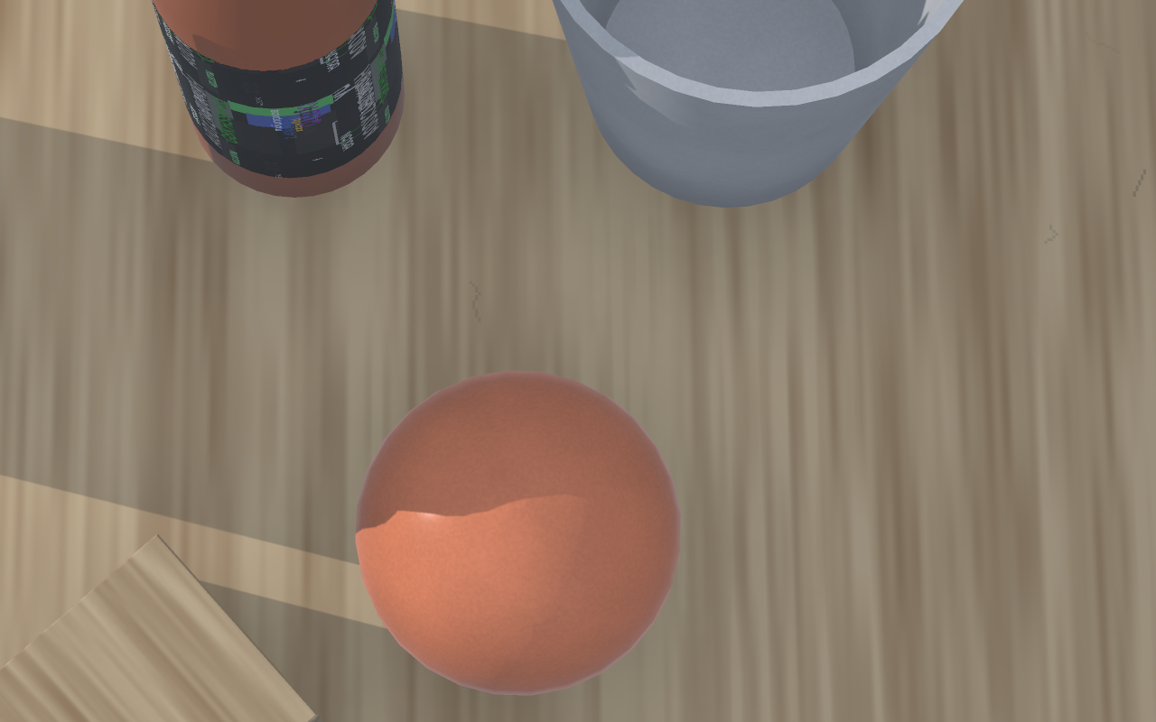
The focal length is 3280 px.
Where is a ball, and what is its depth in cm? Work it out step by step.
Position in the image: (517, 532)
Opposite edges: (360, 491), (674, 573)
Size in pixels = √((674 − 360)² + (573 − 491)²) = 325 px
Real size ≈ 6.5 cm
Depth = focal length × real size ÷ size in pixels = 3280 × 6.5 ÷ 325 = 65.6 cm
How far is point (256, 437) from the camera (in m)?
0.711
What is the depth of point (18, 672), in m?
0.649
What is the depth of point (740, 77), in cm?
72.8
